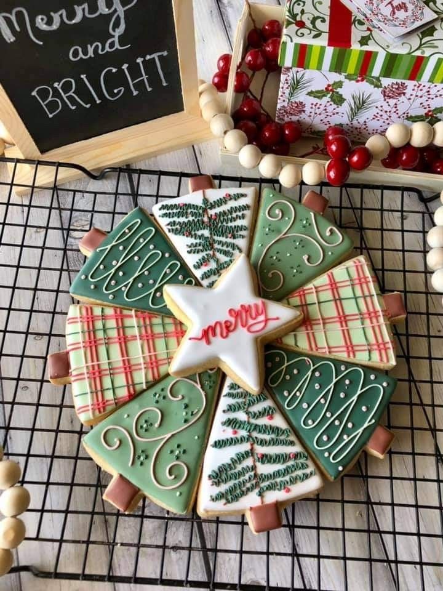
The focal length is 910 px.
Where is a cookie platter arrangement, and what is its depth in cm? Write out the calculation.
Position in the image: (227, 353)
Edges: (53, 380), (405, 316)
Apparent size = √((405 - 53)² + (380 - 316)²) = 358 px
Physical size ≈ 26.1 cm
Depth = focal length · physical size / apparent size = 910 · 26.1 / 358 = 66.3 cm
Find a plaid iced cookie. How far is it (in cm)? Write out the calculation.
Position in the image: (112, 356)
Edges: (52, 382), (175, 319)
Apparent size = √((175 - 52)² + (382 - 319)²) = 138 px
Physical size ≈ 10.1 cm
Depth = focal length · physical size / apparent size = 910 · 10.1 / 138 = 66.6 cm
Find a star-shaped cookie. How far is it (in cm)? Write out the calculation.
Position in the image: (228, 326)
Edges: (187, 329), (302, 319)
Apparent size = √((302 - 187)² + (329 - 319)²) = 115 px
Physical size ≈ 8.3 cm
Depth = focal length · physical size / apparent size = 910 · 8.3 / 115 = 65.7 cm
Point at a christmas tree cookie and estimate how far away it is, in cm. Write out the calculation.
Position in the image: (253, 461)
Edges: (239, 386), (264, 530)
Apparent size = √((264 - 239)² + (530 - 386)²) = 146 px
Physical size ≈ 10.4 cm
Depth = focal length · physical size / apparent size = 910 · 10.4 / 146 = 64.8 cm
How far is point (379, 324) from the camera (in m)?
0.68
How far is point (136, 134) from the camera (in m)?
0.78
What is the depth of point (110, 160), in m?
0.78
